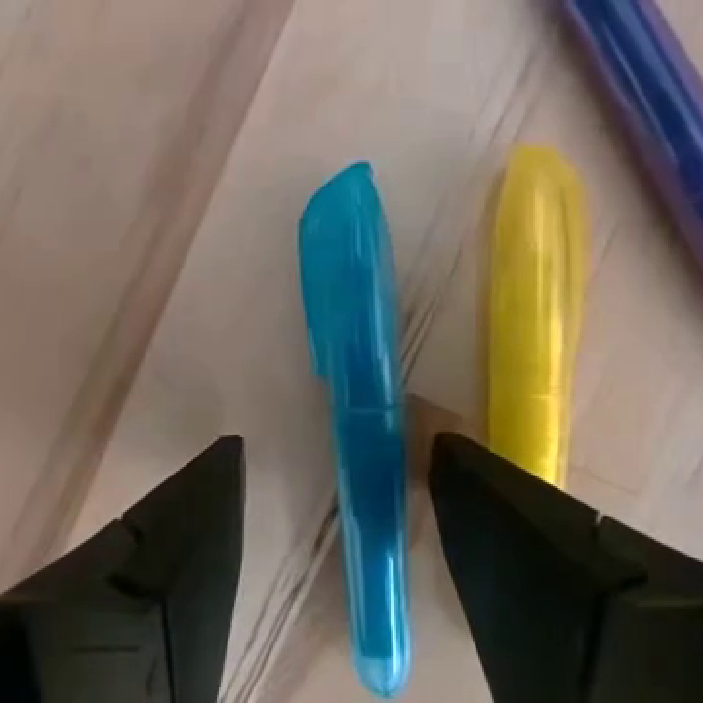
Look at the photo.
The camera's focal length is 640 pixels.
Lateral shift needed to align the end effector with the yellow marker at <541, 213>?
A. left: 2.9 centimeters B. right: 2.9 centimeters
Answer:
B.
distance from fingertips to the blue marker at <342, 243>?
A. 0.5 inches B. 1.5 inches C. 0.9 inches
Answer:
B.
